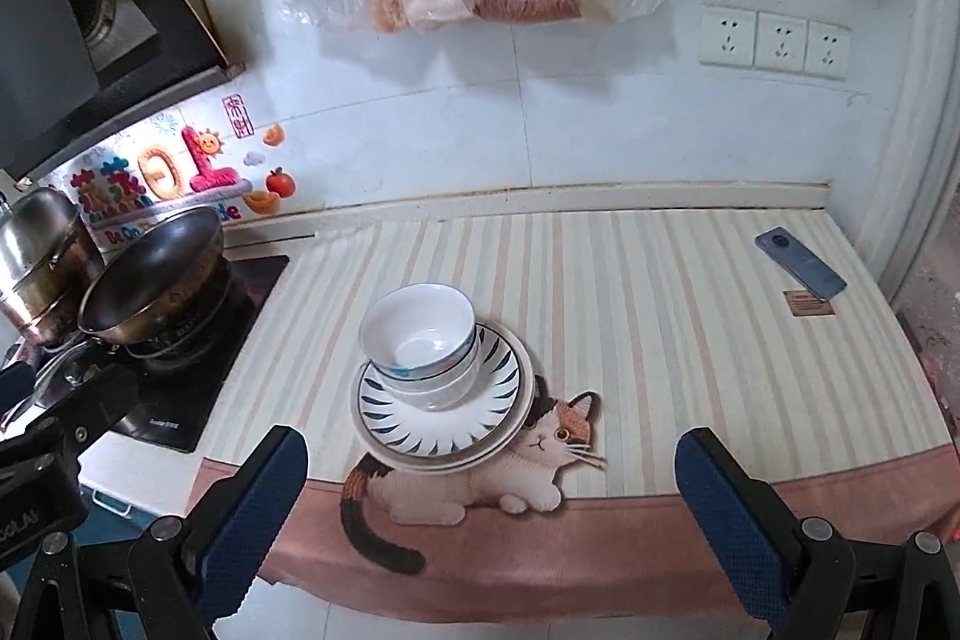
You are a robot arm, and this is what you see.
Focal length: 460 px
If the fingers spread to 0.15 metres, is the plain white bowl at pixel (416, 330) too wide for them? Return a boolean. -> false
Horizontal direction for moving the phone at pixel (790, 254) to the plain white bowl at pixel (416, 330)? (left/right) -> left
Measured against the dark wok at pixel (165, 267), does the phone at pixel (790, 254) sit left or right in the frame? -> right
